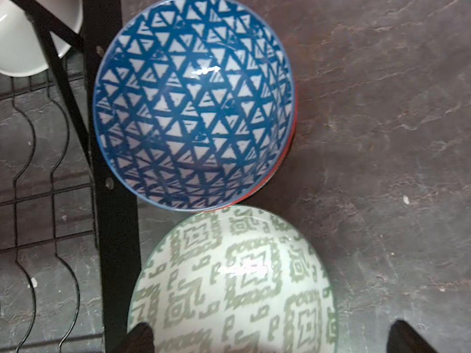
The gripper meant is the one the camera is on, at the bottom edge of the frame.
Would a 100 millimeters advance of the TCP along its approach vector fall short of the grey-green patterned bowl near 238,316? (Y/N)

N

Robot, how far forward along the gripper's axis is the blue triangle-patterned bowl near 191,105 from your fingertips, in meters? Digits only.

0.151

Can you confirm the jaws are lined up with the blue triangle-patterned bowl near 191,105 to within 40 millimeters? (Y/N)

N

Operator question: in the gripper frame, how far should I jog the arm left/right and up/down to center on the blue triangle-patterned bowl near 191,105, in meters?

left: 0.052, then up: 0.030

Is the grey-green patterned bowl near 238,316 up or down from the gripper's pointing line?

down

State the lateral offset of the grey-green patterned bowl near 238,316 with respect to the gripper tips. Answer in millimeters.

left: 18

